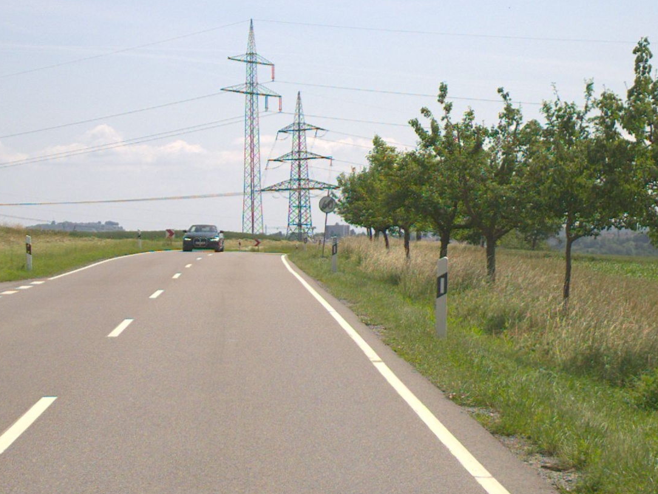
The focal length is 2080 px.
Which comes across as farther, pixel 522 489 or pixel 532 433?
pixel 532 433

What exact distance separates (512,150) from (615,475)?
1305 inches

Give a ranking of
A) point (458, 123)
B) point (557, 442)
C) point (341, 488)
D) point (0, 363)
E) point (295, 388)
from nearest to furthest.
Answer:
point (341, 488) < point (557, 442) < point (295, 388) < point (0, 363) < point (458, 123)

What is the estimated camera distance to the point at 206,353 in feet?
73.9

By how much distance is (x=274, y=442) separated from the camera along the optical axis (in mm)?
14165

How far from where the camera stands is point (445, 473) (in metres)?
12.6

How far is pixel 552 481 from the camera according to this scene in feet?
40.9

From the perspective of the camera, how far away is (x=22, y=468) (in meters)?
12.4

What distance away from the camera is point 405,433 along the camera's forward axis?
49.0 feet

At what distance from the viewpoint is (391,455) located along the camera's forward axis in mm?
13372

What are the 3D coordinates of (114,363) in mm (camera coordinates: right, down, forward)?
(-2166, 1163, 20932)

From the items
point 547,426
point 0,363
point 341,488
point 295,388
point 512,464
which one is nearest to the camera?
point 341,488

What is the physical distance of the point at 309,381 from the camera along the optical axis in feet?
62.9

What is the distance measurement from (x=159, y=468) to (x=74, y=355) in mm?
9690

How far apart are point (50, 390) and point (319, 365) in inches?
153

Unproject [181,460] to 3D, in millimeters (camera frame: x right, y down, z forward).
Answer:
(-926, 1334, 13057)

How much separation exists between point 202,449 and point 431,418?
295 cm

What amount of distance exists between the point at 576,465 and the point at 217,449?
7.61 feet

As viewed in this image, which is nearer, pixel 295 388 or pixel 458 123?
pixel 295 388

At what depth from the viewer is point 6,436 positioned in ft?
46.5

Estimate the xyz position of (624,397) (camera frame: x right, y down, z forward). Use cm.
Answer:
(265, 134, 1872)

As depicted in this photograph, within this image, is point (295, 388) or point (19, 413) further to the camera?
point (295, 388)

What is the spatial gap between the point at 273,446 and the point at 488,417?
3116mm
